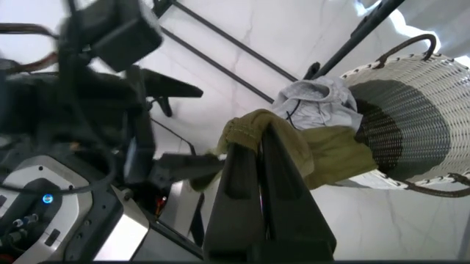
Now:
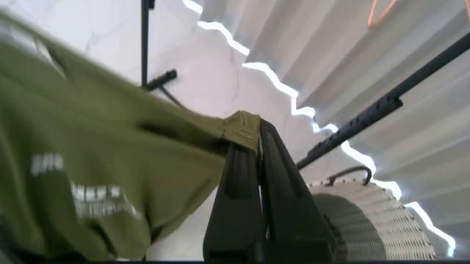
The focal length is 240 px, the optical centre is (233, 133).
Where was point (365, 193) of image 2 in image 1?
[426, 69]
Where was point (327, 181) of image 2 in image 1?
[377, 63]
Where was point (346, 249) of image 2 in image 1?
[401, 136]
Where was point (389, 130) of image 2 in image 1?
out of view
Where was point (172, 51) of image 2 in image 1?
out of view
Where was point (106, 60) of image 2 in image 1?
out of view
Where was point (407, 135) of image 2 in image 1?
out of view
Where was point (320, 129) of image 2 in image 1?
[366, 9]
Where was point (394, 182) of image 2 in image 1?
[466, 55]
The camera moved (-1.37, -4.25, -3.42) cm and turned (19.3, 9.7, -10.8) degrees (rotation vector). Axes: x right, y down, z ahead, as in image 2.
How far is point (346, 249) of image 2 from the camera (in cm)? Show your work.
Match in image 1: (401, 136)
Lens distortion: small
Corrected for the turn = (401, 136) rotated by (-19.3, -9.7, 10.8) degrees = (346, 244)
Parallax in y = 244 − 249 = -5 px, too small to triangulate
Depth by eye ≈ 92.1 cm
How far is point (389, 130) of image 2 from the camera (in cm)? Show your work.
Match in image 1: out of view, so can't triangulate
Depth by eye ≈ 117.5 cm
